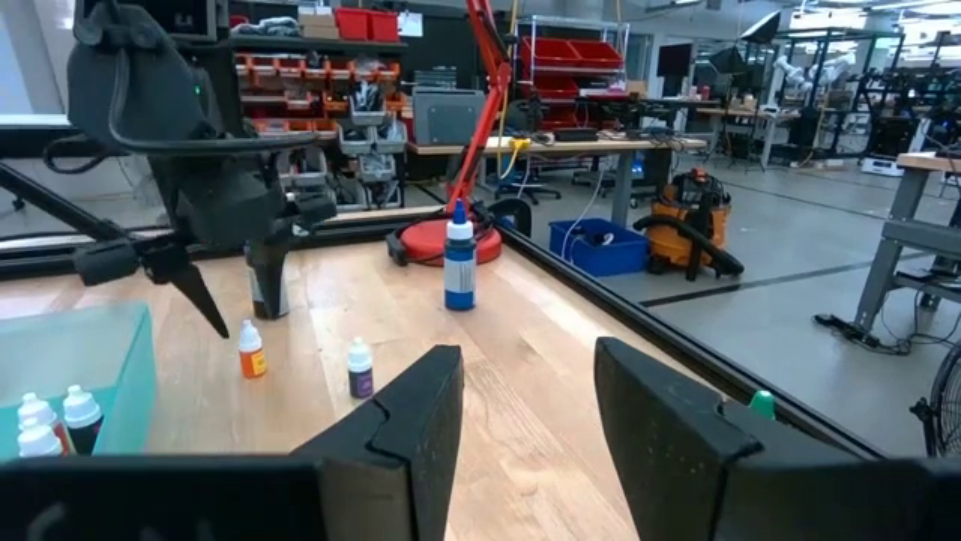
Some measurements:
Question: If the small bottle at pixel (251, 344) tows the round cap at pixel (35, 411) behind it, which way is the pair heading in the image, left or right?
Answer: Right

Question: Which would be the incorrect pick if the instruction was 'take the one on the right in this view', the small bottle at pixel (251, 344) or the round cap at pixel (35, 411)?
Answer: The round cap

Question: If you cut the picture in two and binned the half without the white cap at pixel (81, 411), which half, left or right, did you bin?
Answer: Right

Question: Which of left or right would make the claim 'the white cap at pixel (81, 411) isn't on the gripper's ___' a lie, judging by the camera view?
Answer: Left

